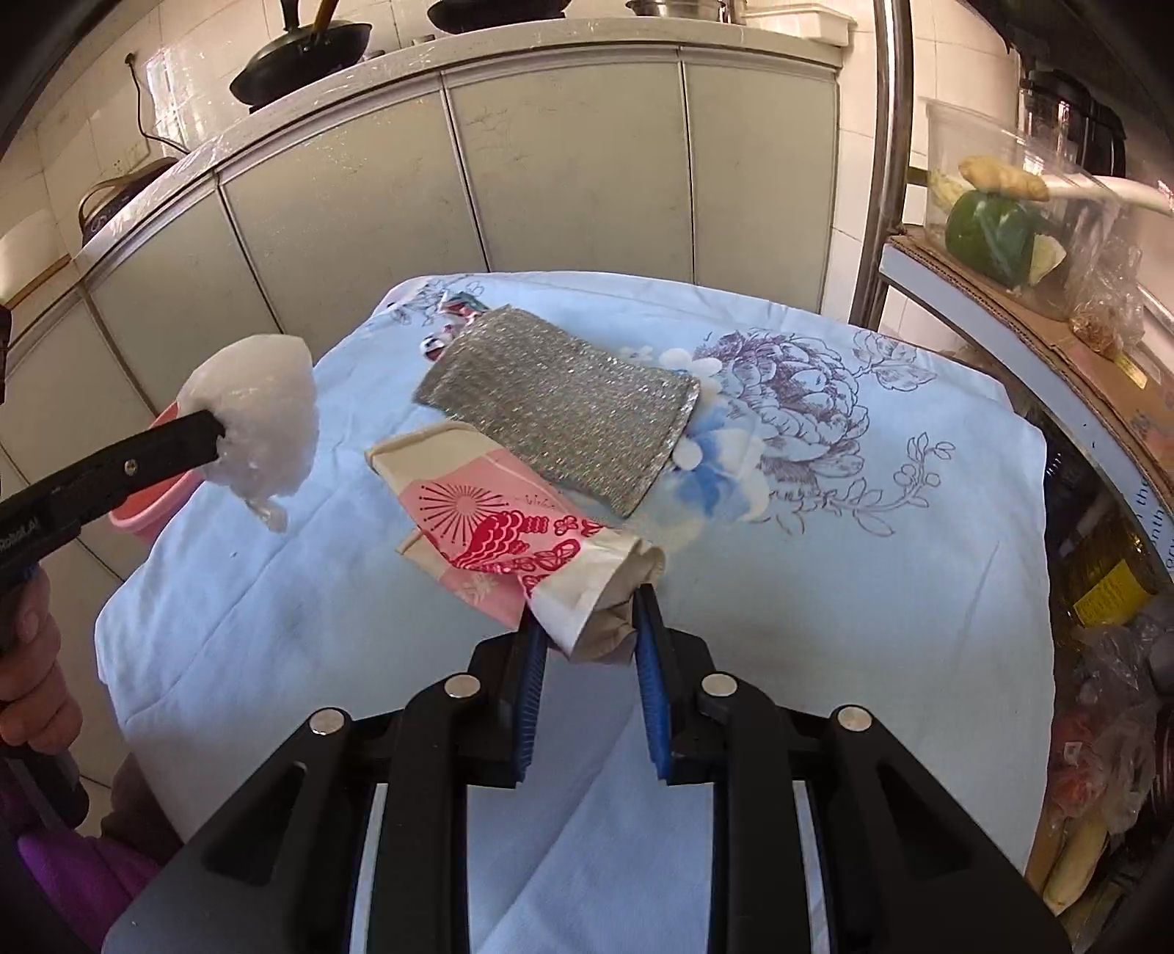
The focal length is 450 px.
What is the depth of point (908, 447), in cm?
20.0
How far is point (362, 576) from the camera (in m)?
0.19
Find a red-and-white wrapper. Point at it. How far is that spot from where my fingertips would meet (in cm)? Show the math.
Where the fingertips would meet: pixel (592, 609), depth: about 12.9 cm
Red-and-white wrapper: pixel (499, 538), depth: about 11.3 cm
Ahead = object depth - fingertip depth = 11.3 - 12.9 = -1.6 cm
Right of the fingertips: about -2.4 cm
Down from the fingertips: about -2.3 cm
Straight-line distance = sqrt(ahead^2 + right^2 + down^2) = sqrt((-1.6)^2 + (-2.4)^2 + (-2.3)^2) = 3.7 cm
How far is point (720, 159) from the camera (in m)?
0.65
